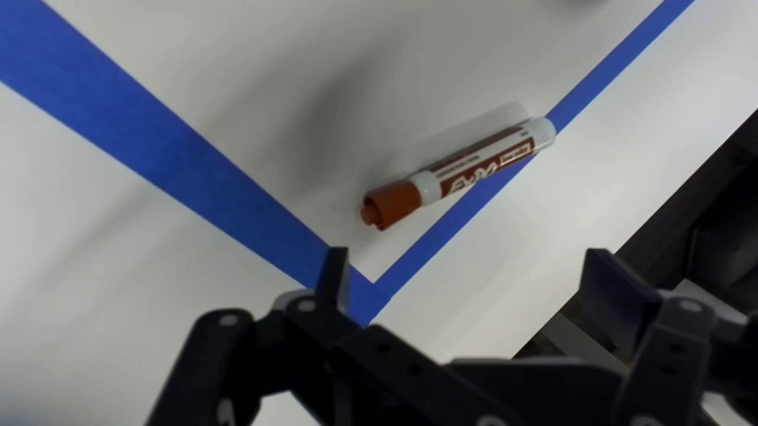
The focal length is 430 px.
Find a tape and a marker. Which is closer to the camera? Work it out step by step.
Tape: pixel (177, 158), depth: about 15.1 cm
Marker: pixel (458, 173), depth: about 21.8 cm
Comparison: 15.1 < 21.8
Answer: tape
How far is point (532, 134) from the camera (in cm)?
23.5
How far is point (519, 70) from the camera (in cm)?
21.9
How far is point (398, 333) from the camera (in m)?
0.288
